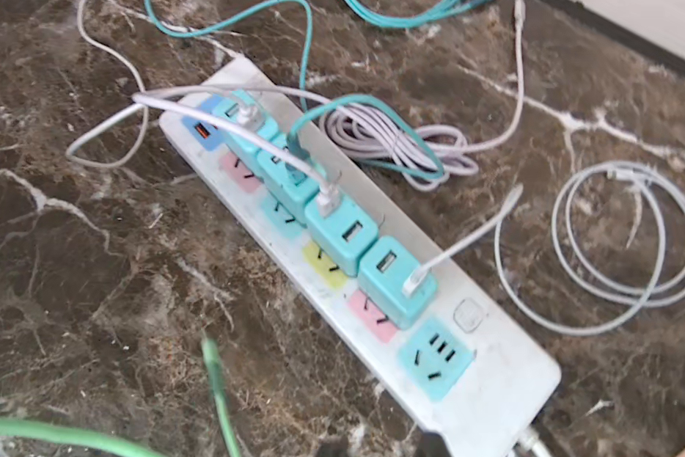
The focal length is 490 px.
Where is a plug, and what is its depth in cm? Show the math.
Location: (385, 268)
Edge pixels: (366, 252), (424, 310)
Span in pixels = √((424 - 366)² + (310 - 252)²) = 82 px
Actual span ≈ 4.1 cm
Depth = focal length × actual span / span in pixels = 490 × 4.1 / 82 = 24.5 cm
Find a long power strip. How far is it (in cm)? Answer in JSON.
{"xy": [478, 400], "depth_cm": 27.9}
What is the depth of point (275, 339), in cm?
31.8
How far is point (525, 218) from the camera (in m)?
0.36
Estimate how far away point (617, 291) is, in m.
0.34
